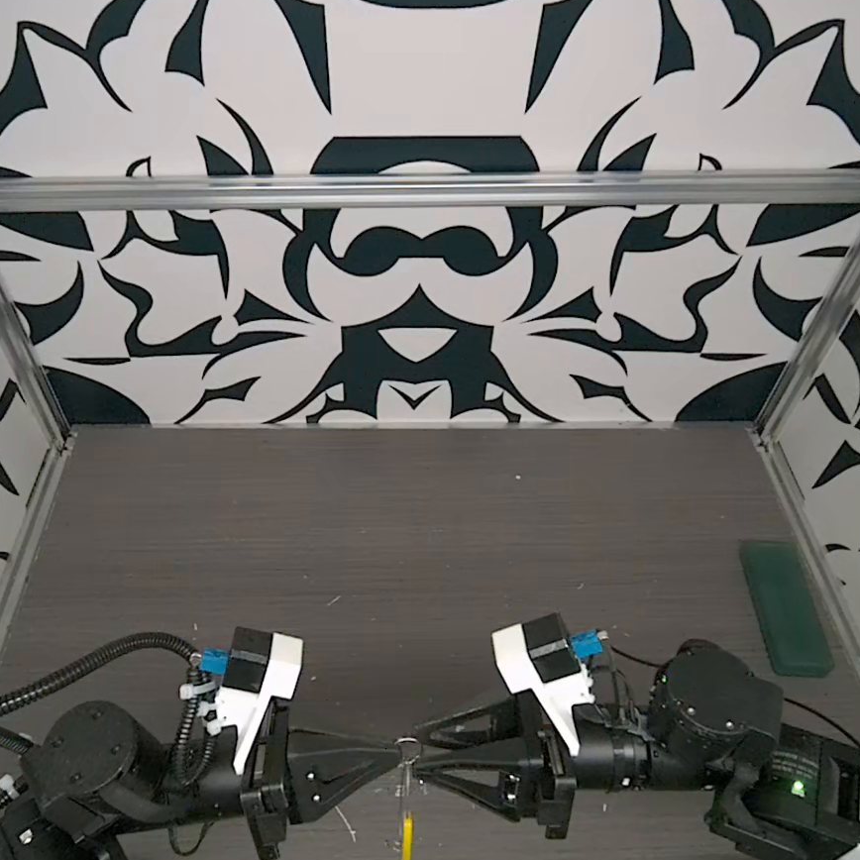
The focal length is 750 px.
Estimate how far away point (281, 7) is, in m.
0.799
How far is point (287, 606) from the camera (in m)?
1.028
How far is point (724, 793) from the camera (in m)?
0.486
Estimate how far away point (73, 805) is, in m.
0.450
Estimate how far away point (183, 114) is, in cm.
88.4
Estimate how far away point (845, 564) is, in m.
1.093
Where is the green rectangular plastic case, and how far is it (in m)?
(784, 590), 1.031 m
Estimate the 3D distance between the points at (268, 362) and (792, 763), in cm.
90.7
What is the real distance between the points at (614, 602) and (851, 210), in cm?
60.3
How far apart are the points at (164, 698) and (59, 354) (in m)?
0.834
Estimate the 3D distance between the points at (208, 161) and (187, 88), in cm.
8.6
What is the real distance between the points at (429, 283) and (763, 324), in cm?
51.1
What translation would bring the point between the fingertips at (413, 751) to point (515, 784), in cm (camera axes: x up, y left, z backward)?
-1.5, -6.7, 2.2
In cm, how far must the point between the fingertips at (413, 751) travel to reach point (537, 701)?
10.5
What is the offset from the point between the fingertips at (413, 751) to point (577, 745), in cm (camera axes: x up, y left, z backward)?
1.6, -10.4, 3.8
